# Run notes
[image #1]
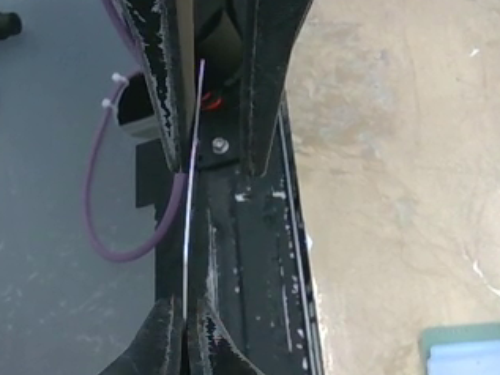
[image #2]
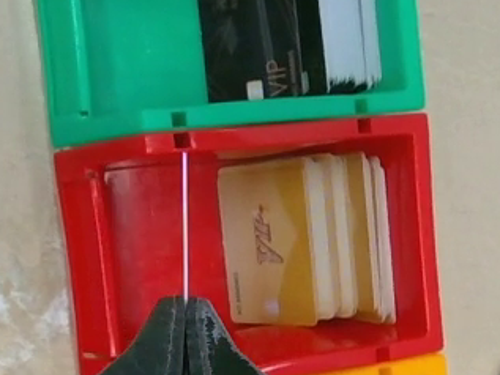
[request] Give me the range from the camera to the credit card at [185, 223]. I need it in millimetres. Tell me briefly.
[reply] The credit card at [185, 223] sits about 350 mm away.
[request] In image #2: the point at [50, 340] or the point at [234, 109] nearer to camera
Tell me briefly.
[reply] The point at [234, 109].
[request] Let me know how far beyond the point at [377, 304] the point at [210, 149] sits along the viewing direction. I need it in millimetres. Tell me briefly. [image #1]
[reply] The point at [210, 149] is farther by 103 mm.
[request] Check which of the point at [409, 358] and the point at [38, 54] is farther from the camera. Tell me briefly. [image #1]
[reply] It's the point at [38, 54].
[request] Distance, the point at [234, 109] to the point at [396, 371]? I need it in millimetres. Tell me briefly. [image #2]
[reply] ~152 mm
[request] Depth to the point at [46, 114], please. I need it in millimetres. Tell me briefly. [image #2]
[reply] About 332 mm from the camera.
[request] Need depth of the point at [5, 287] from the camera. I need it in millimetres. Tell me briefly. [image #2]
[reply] Estimated at 323 mm.
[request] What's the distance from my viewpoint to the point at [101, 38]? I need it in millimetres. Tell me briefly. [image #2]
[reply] Estimated at 341 mm.
